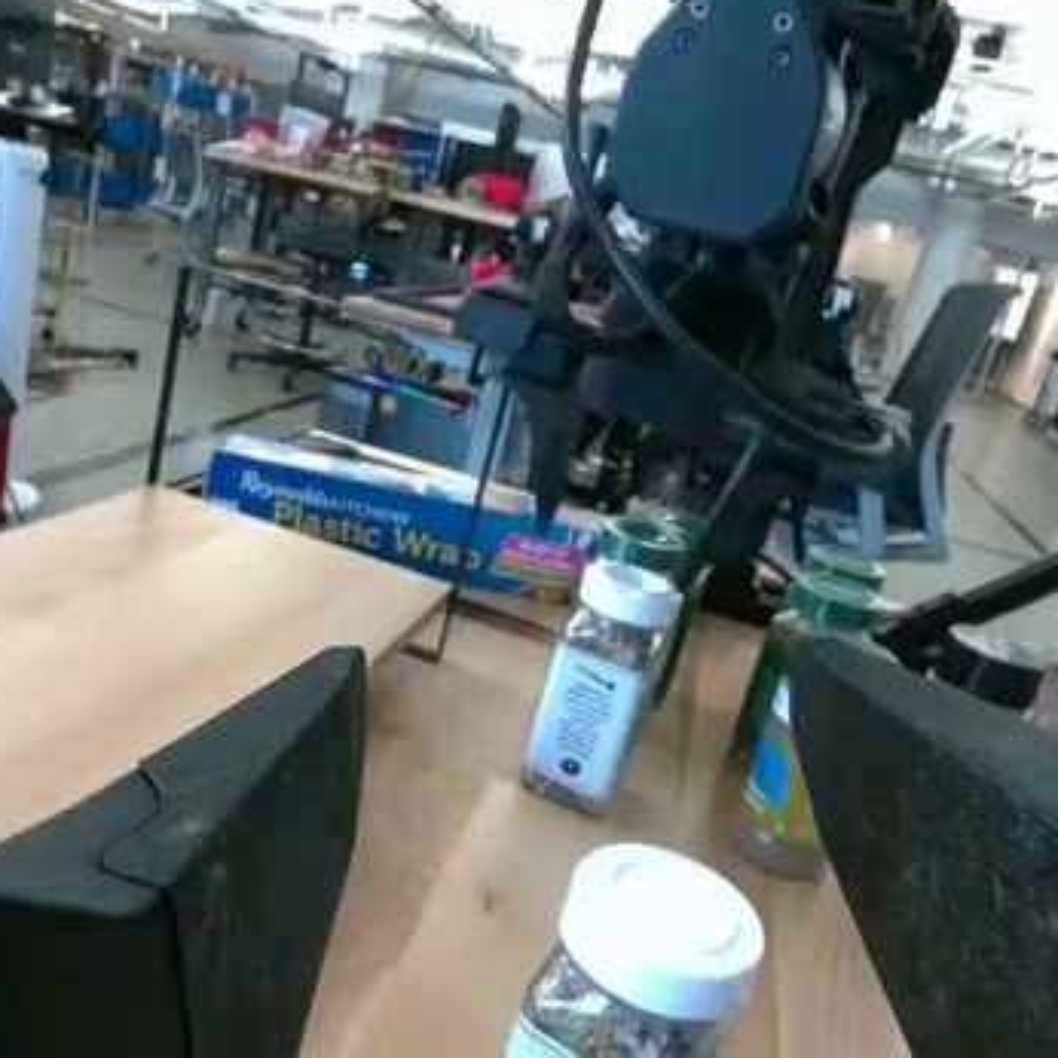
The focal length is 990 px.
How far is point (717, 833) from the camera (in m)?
0.457
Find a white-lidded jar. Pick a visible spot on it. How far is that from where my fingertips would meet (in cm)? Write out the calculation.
Where the fingertips would meet: pixel (568, 689), depth ≈ 11.0 cm
White-lidded jar: pixel (637, 992), depth ≈ 20.9 cm
Forward = object depth − fingertip depth = 20.9 − 11.0 = 9.9 cm
Right of the fingertips ≈ 2.4 cm
Down from the fingertips ≈ 8.2 cm
Distance = √(forward² + right² + down²) = √(9.9² + 2.4² + 8.2²) = 13.1 cm
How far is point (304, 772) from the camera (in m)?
0.082
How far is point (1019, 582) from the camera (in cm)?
71.2
